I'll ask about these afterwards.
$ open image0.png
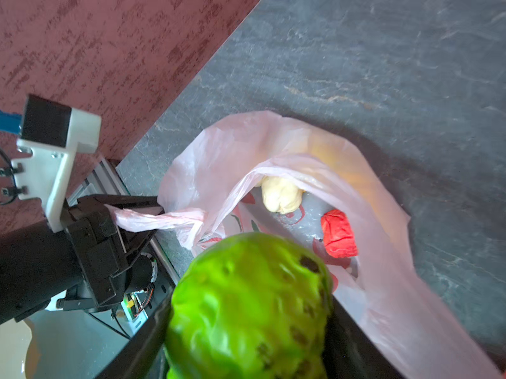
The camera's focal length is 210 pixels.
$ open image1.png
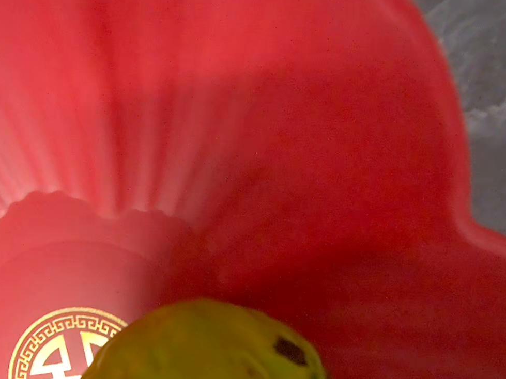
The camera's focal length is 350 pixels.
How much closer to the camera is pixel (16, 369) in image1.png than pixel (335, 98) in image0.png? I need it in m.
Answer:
0.289
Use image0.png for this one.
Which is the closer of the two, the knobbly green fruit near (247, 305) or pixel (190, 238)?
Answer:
knobbly green fruit near (247, 305)
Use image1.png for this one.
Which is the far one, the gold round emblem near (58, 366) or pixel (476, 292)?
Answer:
gold round emblem near (58, 366)
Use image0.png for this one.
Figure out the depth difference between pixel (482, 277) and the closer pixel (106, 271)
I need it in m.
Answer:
0.127
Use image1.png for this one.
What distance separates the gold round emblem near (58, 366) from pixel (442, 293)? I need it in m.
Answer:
0.119
